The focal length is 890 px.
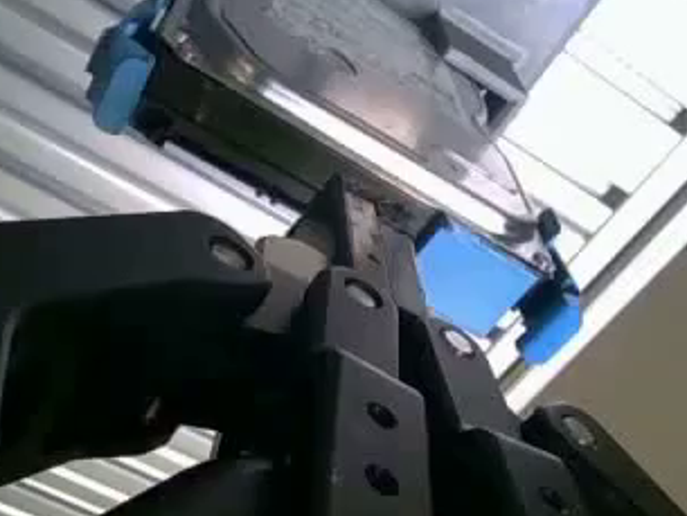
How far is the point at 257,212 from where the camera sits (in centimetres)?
36.4

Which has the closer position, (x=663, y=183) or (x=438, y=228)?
(x=438, y=228)

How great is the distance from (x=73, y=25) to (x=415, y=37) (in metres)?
0.12

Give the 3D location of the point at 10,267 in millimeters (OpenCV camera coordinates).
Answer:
(-33, 1, 87)

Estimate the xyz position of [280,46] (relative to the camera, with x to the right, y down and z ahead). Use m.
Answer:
(-0.014, -0.047, 0.198)

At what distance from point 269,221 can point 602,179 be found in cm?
13.7

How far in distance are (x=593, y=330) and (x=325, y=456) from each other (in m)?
0.34

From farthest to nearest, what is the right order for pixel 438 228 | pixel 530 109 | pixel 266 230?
pixel 266 230 → pixel 530 109 → pixel 438 228

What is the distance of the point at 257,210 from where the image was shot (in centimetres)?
36.3

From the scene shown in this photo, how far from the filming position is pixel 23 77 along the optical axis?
330 mm

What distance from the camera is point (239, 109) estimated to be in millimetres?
177

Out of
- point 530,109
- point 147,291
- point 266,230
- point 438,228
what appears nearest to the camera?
point 147,291

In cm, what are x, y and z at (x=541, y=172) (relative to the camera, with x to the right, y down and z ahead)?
(8.0, -3.4, 35.9)

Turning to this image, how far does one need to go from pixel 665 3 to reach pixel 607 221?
9.0cm

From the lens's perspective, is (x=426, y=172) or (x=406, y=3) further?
(x=406, y=3)

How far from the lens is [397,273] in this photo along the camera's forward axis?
0.13 meters

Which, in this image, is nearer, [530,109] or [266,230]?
[530,109]

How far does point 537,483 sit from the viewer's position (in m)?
0.09

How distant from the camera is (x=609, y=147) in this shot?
0.35m

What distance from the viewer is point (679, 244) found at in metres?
0.38

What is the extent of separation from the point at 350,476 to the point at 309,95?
12.0 cm

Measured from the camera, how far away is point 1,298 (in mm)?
82

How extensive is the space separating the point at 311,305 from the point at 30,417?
1.42 inches
